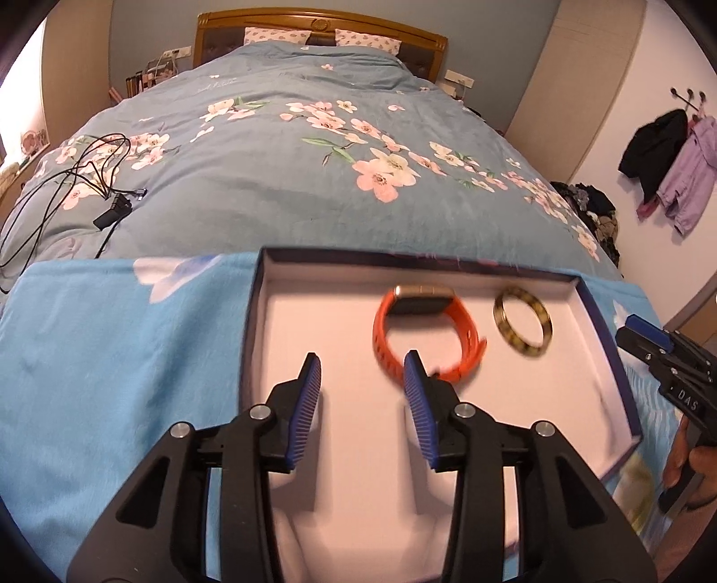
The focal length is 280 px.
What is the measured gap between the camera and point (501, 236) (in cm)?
40.7

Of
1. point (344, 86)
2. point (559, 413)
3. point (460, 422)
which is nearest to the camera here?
point (460, 422)

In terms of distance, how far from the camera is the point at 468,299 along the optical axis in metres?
0.20

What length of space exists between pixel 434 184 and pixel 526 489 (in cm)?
45.8

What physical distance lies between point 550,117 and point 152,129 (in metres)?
2.44

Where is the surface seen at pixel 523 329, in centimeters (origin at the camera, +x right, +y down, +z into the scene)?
(13.0, 3.3, 19.5)

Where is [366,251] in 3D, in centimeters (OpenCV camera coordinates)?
(0.3, -2.2, 16.5)

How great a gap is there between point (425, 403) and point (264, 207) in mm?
294

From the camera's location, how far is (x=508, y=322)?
0.18 m

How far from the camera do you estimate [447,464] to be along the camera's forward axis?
0.06 m

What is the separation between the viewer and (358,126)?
0.56m

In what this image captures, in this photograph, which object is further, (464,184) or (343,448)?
(464,184)

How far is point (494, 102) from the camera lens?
5.871 feet

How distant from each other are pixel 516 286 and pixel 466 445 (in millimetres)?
189

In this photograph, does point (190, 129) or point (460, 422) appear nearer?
point (460, 422)

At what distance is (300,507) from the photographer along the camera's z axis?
9.8 cm

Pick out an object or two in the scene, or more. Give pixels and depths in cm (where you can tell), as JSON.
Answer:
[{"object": "floral quilt", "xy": [287, 171], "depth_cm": 33.4}, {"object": "light blue towel", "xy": [112, 350]}, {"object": "shallow dark-rimmed box", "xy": [258, 314], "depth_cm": 14.8}, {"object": "black cable", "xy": [72, 185]}, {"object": "orange watch", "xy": [426, 332], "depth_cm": 17.3}, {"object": "mottled bangle", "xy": [522, 328]}]

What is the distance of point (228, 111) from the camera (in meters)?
0.46
